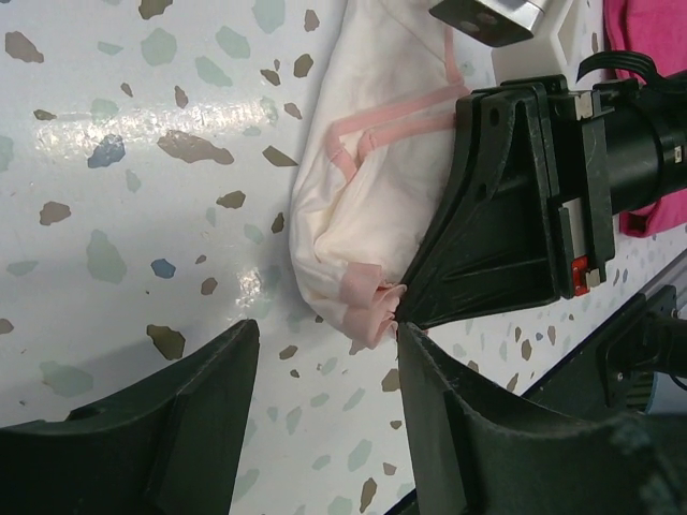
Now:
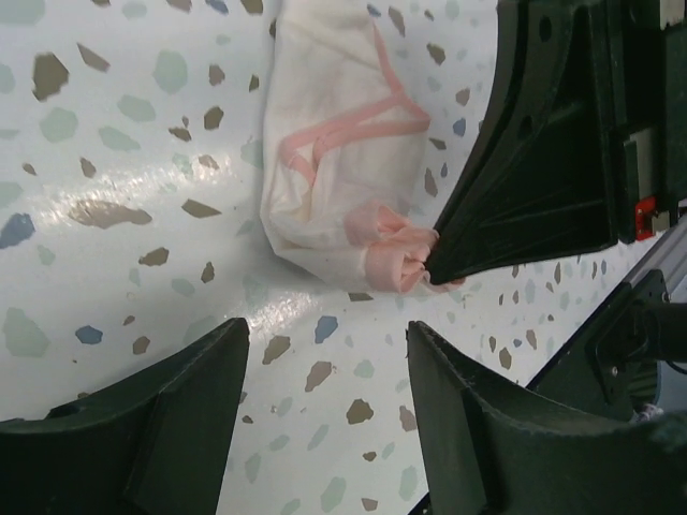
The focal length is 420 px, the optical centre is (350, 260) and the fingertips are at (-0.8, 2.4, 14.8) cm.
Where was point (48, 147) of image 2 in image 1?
[147, 69]
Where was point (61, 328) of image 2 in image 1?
[139, 258]
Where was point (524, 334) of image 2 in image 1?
[546, 329]
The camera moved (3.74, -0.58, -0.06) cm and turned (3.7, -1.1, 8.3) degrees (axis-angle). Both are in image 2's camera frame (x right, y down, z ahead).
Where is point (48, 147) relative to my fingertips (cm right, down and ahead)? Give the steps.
Match in image 1: (147, 69)
Lens distortion: small
Corrected for the turn = (147, 69) rotated by (-3.7, 1.1, -8.3) degrees = (139, 132)
Disparity in x = 139 - 48 = 91 px
Pixels from centre = 139 - 350 = -211 px
Depth = (focal length * move right - pixels from centre * move ahead) / disparity = (420 * 3.74 - (-211) * (-0.06)) / 91 = (1570.8 - 12.66) / 91 = 1558.14 / 91 = 17.1 cm
Right of the camera ≈ -12.5 cm
Down from the camera ≈ -4.7 cm
Offset = (right, down, depth) - fingertips = (-12.5, -4.7, 17.1) - (-0.8, 2.4, 14.8) = (-11.7, -7.1, 2.3) cm
If I closed now, would that point be between the fingertips? no
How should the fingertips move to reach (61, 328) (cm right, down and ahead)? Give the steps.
Match in image 1: (139, 258)
Lens distortion: small
Corrected for the turn = (139, 258) rotated by (-3.7, 1.1, -8.3) degrees = (152, 315)
Disparity in x = 152 - 61 = 91 px
Pixels from centre = 152 - 350 = -198 px
Depth = (focal length * move right - pixels from centre * move ahead) / disparity = (420 * 3.74 - (-198) * (-0.06)) / 91 = (1570.8 - 11.88) / 91 = 1558.92 / 91 = 17.1 cm
Right of the camera = (x - centre x) * depth / focal length = (61 - 350) * 17.1 / 420 = -11.8 cm
Down from the camera = (y - centre y) * depth / focal length = (328 - 260) * 17.1 / 420 = 2.8 cm
Offset = (right, down, depth) - fingertips = (-11.8, 2.8, 17.1) - (-0.8, 2.4, 14.8) = (-11.0, 0.4, 2.3) cm
If I closed now, would that point be between the fingertips? no
